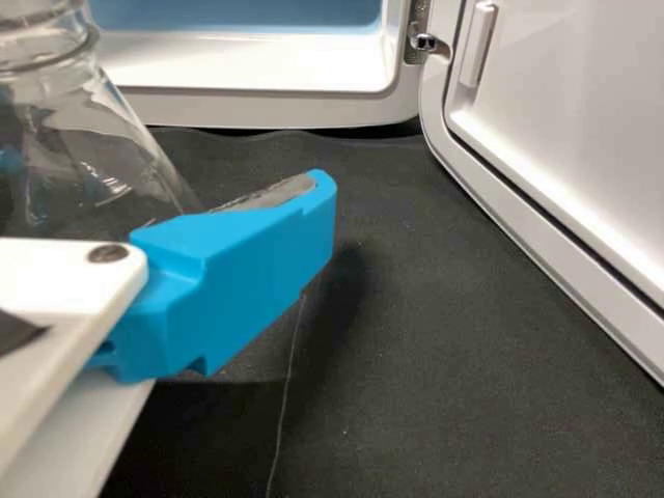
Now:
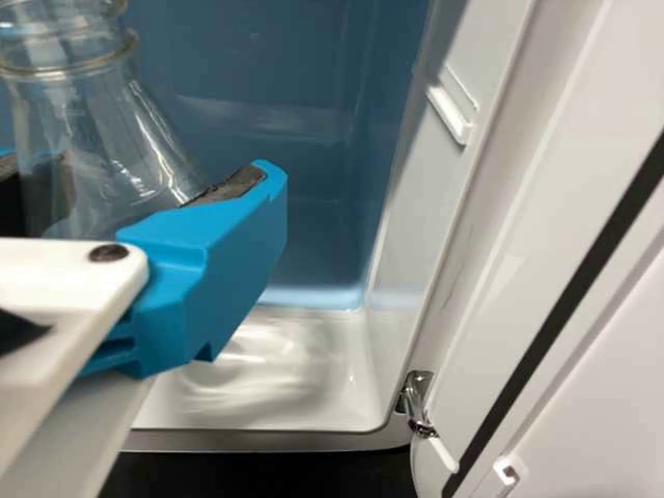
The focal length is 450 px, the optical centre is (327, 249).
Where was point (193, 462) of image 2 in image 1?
[230, 134]
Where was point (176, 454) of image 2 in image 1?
[216, 131]
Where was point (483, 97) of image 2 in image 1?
out of view
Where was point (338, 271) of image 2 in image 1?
[358, 16]
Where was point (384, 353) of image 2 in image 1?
[392, 17]
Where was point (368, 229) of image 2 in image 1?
out of view
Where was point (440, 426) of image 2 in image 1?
[437, 29]
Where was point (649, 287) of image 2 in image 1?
out of view
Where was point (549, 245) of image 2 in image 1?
out of view
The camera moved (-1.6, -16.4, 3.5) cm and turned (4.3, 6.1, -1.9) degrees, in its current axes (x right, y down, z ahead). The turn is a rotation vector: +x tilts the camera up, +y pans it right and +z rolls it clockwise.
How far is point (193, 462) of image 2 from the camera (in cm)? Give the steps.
Match in image 1: (230, 134)
Lens distortion: small
With the camera's turn undone = (230, 134) rotated by (-4.3, -6.1, 1.9) degrees = (184, 163)
Disparity in y = 163 - 462 = -299 px
Pixels from centre = 163 - 249 = -86 px
Depth = (focal length * move down - pixels from centre * move ahead) / disparity = (450 * (-16.4) - (-86) * 3.5) / (-299) = (-7380 - (-301)) / (-299) = -7079 / (-299) = 23.7 cm
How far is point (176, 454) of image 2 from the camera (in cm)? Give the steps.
Match in image 1: (216, 131)
Lens distortion: small
With the camera's turn undone = (216, 131) rotated by (-4.3, -6.1, 1.9) degrees = (170, 159)
Disparity in y = 159 - 454 = -295 px
Pixels from centre = 159 - 249 = -90 px
Depth = (focal length * move down - pixels from centre * move ahead) / disparity = (450 * (-16.4) - (-90) * 3.5) / (-295) = (-7380 - (-315)) / (-295) = -7065 / (-295) = 23.9 cm
